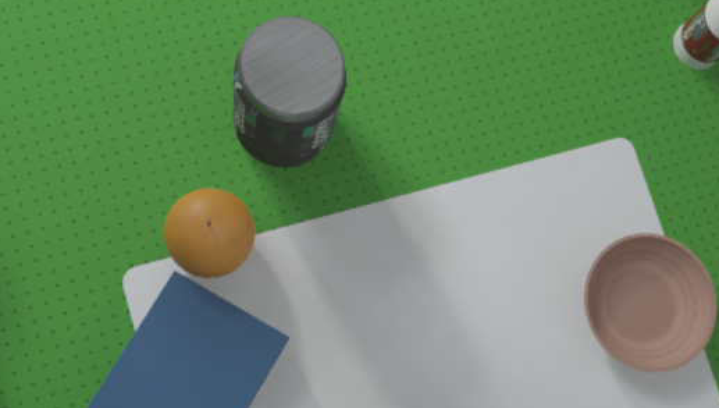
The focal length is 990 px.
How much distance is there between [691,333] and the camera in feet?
2.553

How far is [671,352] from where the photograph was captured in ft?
2.537

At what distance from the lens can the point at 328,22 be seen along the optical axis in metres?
0.813

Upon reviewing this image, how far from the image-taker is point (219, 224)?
702mm

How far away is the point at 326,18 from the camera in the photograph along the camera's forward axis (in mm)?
814

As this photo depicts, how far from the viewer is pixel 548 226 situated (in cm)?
79.7

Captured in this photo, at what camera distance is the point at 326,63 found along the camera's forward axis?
0.674 meters

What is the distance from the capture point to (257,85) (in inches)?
26.15

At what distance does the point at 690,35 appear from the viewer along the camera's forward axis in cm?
81.9
